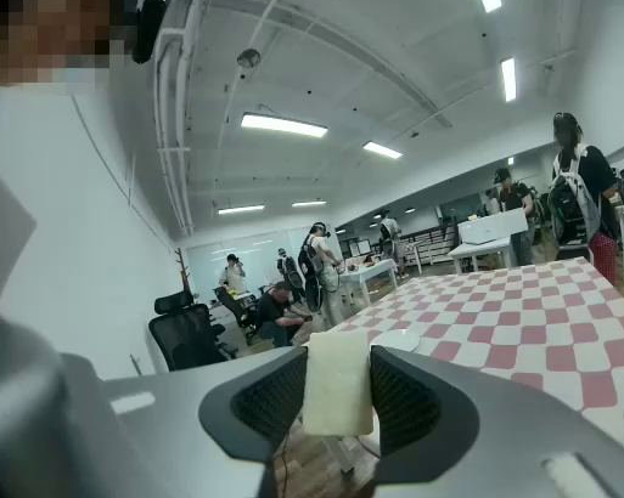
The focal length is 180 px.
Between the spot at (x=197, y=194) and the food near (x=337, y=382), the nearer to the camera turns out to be the food near (x=337, y=382).
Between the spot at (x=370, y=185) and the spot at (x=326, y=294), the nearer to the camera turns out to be the spot at (x=326, y=294).
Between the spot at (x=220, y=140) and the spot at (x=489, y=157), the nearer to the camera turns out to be the spot at (x=220, y=140).
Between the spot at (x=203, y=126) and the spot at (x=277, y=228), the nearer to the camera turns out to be the spot at (x=203, y=126).
